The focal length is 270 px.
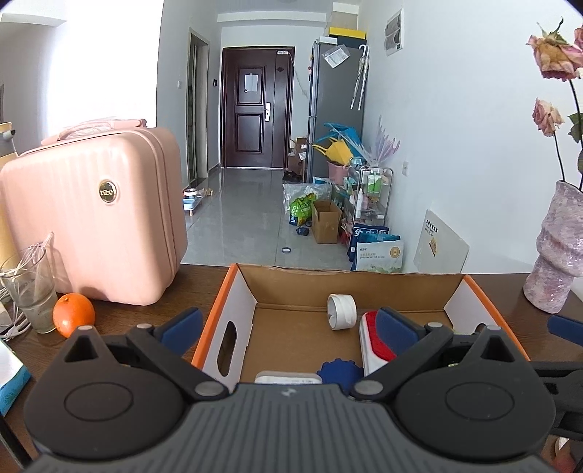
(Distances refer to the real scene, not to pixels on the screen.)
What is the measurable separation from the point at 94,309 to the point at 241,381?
0.822ft

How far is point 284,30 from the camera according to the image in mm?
3352

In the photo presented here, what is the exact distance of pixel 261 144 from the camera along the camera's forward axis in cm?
427.3

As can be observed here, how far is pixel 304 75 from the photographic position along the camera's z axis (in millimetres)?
3727

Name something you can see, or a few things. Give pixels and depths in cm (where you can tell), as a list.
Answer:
- white tape roll (341, 311): 31.1 cm
- blue toothed disc (338, 369): 25.7 cm
- open cardboard box (241, 298): 31.7 cm
- red lint brush (368, 345): 24.7 cm
- pink suitcase (95, 214): 25.8 cm
- glass (33, 290)

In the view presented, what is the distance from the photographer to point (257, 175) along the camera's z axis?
4005mm

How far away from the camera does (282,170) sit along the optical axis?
170.63 inches

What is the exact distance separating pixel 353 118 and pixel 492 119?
6.513ft

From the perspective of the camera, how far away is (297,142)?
12.786ft

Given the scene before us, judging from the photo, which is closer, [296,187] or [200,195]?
[296,187]

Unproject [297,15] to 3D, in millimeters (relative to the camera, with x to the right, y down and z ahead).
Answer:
(107, -3439, 3064)

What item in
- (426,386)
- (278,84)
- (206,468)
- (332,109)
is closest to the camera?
(206,468)

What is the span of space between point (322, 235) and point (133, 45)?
2.494 m

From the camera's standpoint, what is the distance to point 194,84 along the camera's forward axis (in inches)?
118.81

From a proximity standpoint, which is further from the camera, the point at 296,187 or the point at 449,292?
the point at 296,187

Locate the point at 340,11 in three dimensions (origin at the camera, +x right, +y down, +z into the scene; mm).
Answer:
(613, -2847, 2421)

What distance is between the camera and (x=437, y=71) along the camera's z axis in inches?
41.77

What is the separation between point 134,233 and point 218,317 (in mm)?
138
